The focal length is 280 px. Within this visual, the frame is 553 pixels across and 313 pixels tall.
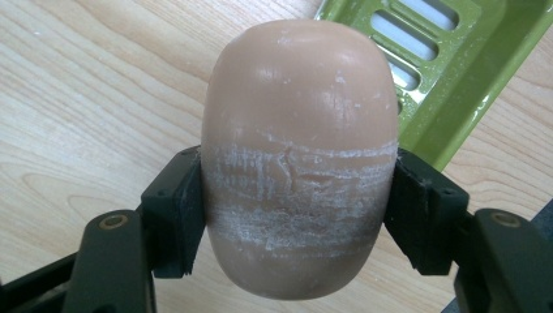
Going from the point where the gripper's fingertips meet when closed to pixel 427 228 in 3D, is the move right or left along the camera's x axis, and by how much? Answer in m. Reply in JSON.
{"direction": "right", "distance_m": 0.029}

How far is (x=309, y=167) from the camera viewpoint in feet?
0.224

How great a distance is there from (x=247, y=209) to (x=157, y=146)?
4.82 inches

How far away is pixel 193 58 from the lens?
0.161 metres

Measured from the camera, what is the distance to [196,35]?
6.19 inches

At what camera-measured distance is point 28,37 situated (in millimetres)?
158

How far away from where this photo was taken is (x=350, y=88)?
0.065 metres

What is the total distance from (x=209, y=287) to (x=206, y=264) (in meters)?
0.020

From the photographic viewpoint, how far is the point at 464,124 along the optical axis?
0.453 feet

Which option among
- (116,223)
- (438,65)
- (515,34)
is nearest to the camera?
(116,223)

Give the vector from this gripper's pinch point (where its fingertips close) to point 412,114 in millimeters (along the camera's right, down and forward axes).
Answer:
(69, -30, 48)

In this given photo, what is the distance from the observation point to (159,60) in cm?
16.1

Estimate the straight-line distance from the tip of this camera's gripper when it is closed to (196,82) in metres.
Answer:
0.090

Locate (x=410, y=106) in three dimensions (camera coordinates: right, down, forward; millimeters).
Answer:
(76, -28, 160)

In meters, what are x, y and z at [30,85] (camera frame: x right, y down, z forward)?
(-0.144, -0.041, 0.165)

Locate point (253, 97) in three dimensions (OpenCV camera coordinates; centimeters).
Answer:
(-0.5, -1.4, 6.6)

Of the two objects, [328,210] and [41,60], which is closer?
[328,210]

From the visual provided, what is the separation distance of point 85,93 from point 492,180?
0.261m

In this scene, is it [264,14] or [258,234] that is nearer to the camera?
[258,234]

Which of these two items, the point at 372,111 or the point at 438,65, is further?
the point at 438,65

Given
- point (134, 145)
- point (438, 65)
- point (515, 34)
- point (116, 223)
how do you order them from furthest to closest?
1. point (134, 145)
2. point (438, 65)
3. point (515, 34)
4. point (116, 223)

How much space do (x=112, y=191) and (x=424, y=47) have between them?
0.206 metres

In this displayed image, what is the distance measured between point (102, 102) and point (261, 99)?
0.472 feet

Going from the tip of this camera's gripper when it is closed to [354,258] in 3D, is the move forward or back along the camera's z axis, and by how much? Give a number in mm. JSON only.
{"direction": "back", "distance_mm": 32}

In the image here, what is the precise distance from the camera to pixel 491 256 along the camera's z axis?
5.6 cm

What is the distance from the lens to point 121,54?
160 mm

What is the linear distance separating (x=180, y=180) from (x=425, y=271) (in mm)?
68
